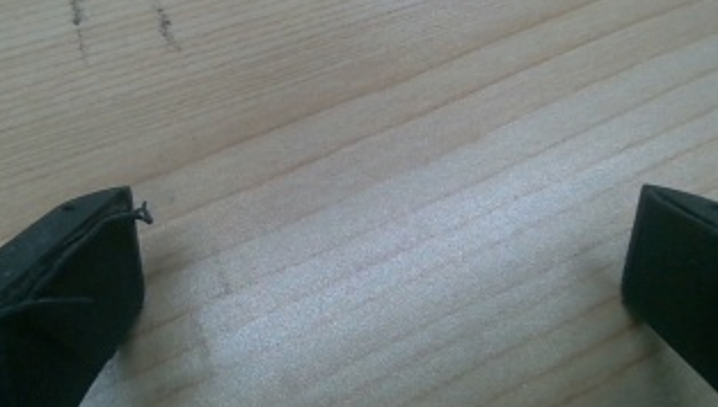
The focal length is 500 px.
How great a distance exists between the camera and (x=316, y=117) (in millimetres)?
112

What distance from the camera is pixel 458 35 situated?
12.4 cm

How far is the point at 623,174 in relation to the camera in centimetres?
11.2

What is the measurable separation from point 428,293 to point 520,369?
0.021 meters

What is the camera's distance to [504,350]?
0.095 meters

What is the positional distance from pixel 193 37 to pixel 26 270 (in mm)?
79

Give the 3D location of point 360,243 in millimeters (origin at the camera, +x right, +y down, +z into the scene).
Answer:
(0, 8, 101)

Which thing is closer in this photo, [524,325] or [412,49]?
[524,325]

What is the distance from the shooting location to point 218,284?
96 mm

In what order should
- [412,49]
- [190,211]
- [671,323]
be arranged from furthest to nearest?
[412,49], [190,211], [671,323]

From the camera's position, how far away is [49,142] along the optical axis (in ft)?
0.347

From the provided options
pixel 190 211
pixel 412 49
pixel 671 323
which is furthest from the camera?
pixel 412 49

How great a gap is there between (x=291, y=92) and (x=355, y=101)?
0.050 ft

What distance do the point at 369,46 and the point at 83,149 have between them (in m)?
0.071

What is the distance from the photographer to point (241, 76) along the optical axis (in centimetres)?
11.6

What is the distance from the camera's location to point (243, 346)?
0.302 feet

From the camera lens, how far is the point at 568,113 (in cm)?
11.7

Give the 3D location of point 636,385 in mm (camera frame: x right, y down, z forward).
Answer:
(50, 33, 95)

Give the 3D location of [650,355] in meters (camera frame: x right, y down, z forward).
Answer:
(0.054, 0.028, 0.097)

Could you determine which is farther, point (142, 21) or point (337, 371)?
point (142, 21)

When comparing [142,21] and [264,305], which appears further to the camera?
[142,21]

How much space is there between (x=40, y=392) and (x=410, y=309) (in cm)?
6.2
